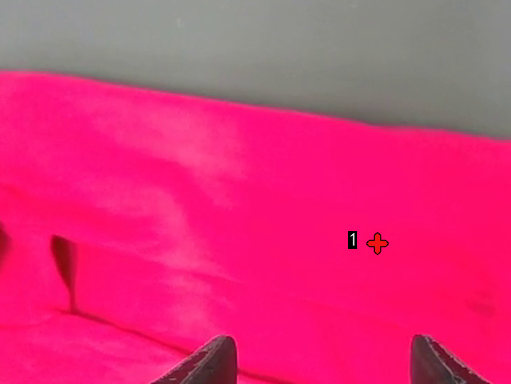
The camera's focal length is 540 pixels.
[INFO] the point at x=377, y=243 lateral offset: 2.1cm to the right
